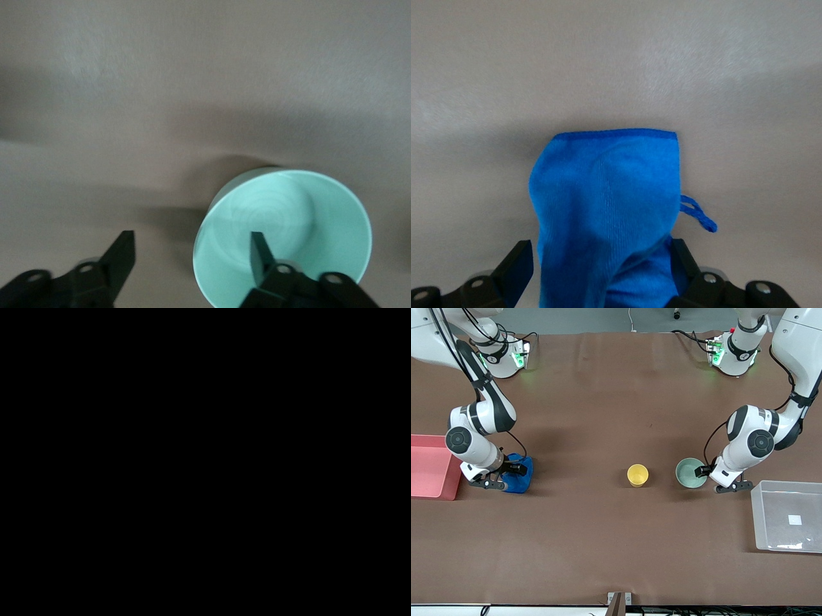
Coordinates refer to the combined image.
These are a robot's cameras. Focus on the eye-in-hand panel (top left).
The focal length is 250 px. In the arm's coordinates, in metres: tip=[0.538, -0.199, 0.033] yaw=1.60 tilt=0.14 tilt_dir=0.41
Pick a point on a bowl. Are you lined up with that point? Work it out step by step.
Bowl: at (302, 217)
Where the gripper would land: (191, 250)
Offset right in the image ≈ 0.087 m
Offset up in the image ≈ 0.005 m
Image right, in the arm's axes = (cos(yaw), sin(yaw)) = (cos(1.60), sin(1.60)) = (-0.029, 1.000)
Image up, in the arm's axes = (-sin(yaw), cos(yaw)) = (-1.000, -0.029)
Move = offset right * image right + offset up * image up = 0.087 * (-0.029, 1.000) + 0.005 * (-1.000, -0.029) = (-0.008, 0.087) m
Goal = tip + move = (0.538, -0.199) + (-0.008, 0.087) = (0.530, -0.112) m
Distance to move = sqrt((-0.008)^2 + 0.087^2) = 0.087 m
Lined up (within 0.02 m)? 0.087 >= 0.02, so no
